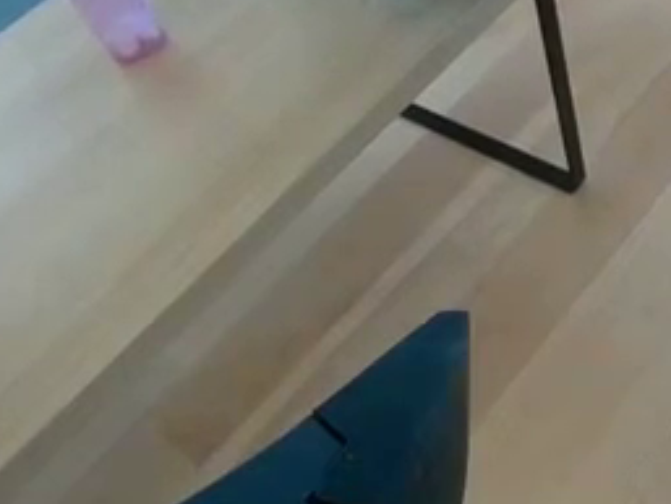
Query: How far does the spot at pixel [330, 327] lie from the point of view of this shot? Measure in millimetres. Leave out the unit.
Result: 430
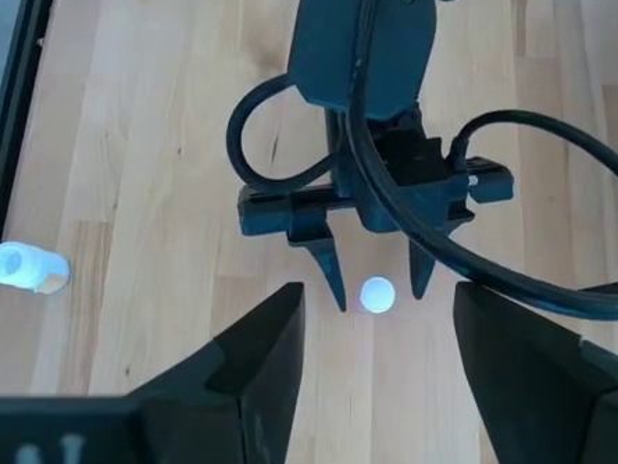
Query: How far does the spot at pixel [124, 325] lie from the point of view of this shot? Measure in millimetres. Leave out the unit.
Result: 393
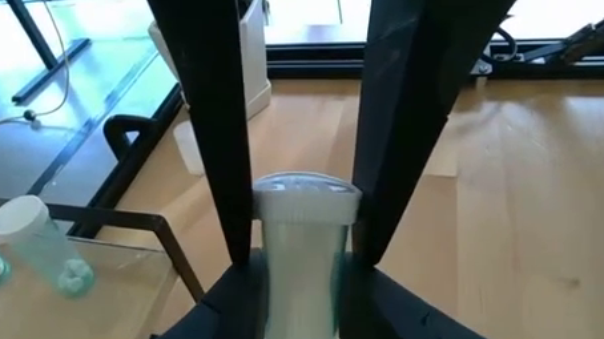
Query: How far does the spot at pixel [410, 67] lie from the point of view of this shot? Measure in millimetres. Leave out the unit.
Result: 85
